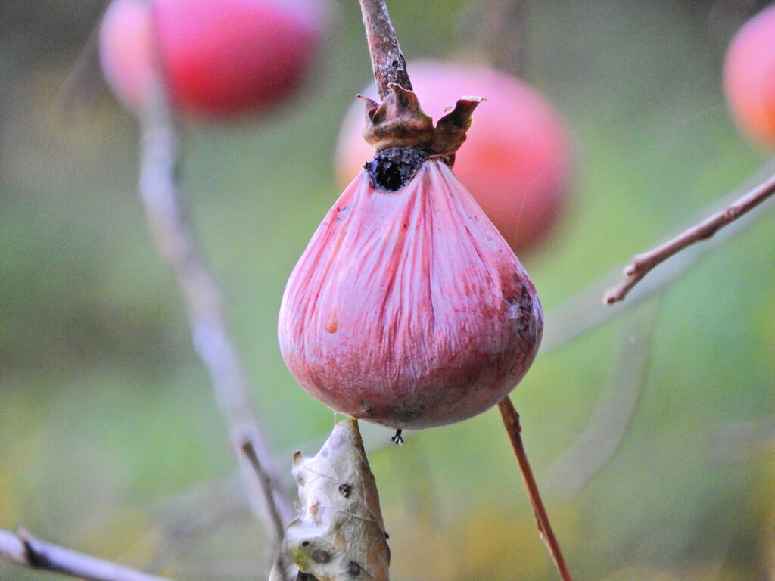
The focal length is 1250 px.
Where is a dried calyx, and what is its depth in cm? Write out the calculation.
Pixel: (411, 135)
Opposite edges: (365, 165), (480, 101)
Apparent size = sqrt((480 - 365)^2 + (165 - 101)^2) = 132 px
Real size: about 1.7 cm
Distance from the camera = focal length * real size / apparent size = 1250 * 1.7 / 132 = 16.1 cm
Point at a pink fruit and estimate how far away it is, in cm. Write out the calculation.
Pixel: (409, 287)
Opposite edges: (409, 427), (411, 92)
Apparent size = sqrt((411 - 409)^2 + (427 - 92)^2) = 335 px
Real size: about 4.0 cm
Distance from the camera = focal length * real size / apparent size = 1250 * 4.0 / 335 = 14.9 cm
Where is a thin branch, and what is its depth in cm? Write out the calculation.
Pixel: (200, 296)
Opposite edges: (157, 70), (272, 526)
Apparent size = sqrt((272 - 157)^2 + (526 - 70)^2) = 470 px
Real size: about 8.4 cm
Distance from the camera = focal length * real size / apparent size = 1250 * 8.4 / 470 = 22.3 cm
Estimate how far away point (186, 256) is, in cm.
21.9
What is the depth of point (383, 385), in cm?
14.8
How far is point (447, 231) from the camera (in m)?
0.153
